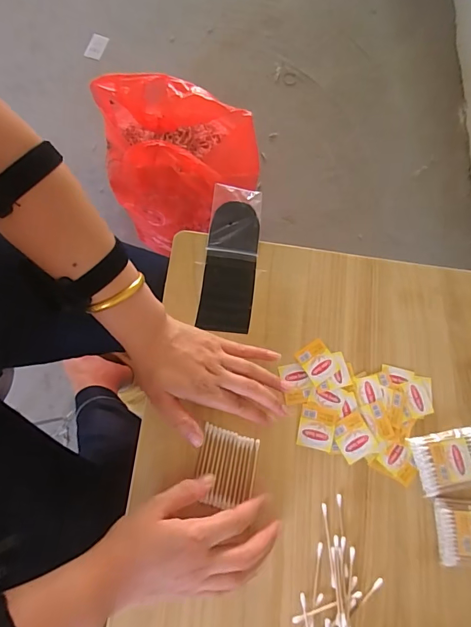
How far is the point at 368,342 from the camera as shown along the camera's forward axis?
497 mm

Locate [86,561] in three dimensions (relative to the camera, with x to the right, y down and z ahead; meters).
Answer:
(-0.123, 0.199, 0.363)

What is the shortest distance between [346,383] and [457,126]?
1086mm

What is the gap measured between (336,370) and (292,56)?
1082 mm

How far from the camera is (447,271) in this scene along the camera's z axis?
519 mm

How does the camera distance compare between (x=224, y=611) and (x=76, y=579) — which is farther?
(x=224, y=611)

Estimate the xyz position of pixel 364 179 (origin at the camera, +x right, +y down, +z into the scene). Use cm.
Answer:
(37.3, -39.3, 111.9)

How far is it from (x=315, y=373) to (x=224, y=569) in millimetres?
207

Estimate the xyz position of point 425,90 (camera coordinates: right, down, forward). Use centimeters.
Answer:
(59.6, -70.5, 118.0)

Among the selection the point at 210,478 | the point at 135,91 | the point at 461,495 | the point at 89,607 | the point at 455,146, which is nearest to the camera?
the point at 89,607

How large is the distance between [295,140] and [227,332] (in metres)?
0.851

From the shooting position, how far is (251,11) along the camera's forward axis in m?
1.150

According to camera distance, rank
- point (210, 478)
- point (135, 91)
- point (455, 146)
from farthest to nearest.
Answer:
point (455, 146) → point (135, 91) → point (210, 478)

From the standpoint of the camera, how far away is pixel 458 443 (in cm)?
46.6

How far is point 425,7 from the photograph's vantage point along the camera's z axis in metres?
1.212

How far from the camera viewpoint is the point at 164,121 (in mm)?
802

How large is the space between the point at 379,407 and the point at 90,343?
34.1 cm

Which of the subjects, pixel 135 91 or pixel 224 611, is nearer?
pixel 224 611

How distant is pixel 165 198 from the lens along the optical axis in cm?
88.4

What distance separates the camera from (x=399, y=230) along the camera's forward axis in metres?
1.141

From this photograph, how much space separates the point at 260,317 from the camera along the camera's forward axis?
494mm

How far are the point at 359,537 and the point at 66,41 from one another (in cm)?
141.3

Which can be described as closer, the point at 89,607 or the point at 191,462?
the point at 89,607
